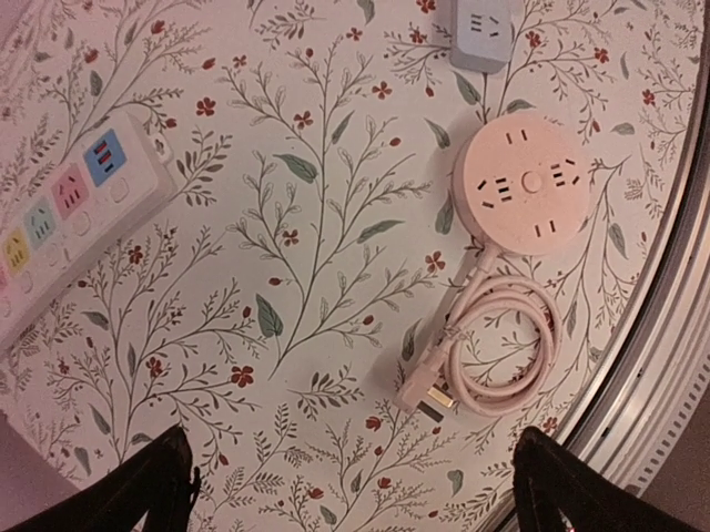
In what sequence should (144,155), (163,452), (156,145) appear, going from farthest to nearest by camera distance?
(156,145), (144,155), (163,452)

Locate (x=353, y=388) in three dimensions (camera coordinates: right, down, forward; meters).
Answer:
(0.001, 0.094, 0.266)

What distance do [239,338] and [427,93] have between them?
0.754 ft

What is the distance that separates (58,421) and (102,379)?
0.089 meters

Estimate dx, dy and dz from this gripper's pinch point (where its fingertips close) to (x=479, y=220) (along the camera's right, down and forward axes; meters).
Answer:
(0.082, -0.079, 0.142)

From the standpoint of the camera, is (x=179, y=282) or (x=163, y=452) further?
(x=179, y=282)

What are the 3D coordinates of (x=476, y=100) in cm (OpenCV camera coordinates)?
(9.5, -12.2, 26.1)

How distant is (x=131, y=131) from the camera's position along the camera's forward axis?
0.771 ft

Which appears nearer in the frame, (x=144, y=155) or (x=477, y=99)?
(x=144, y=155)

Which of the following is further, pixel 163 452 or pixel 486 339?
pixel 486 339

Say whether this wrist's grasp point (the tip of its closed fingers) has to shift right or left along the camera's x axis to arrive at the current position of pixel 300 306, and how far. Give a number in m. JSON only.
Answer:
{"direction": "left", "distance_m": 0.037}

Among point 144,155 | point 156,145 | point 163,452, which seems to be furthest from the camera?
point 156,145

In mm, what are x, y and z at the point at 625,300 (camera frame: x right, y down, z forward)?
(233, 35, 263)

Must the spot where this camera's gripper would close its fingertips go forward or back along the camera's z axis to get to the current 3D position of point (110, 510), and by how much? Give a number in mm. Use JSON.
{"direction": "back", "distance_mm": 40}

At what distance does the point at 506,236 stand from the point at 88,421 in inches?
15.06

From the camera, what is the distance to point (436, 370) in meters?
0.240

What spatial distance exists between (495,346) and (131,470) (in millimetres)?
254

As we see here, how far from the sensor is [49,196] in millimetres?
234

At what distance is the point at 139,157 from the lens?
0.234m

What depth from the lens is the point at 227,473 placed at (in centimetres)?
26.8

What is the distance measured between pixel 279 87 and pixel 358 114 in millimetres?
65

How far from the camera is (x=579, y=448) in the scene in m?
0.267

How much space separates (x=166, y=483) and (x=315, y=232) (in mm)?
203

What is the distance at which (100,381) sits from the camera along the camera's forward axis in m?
0.267

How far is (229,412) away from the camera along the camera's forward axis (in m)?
0.267

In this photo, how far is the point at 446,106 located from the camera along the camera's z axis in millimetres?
261

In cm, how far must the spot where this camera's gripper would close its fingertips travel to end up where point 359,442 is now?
19.4
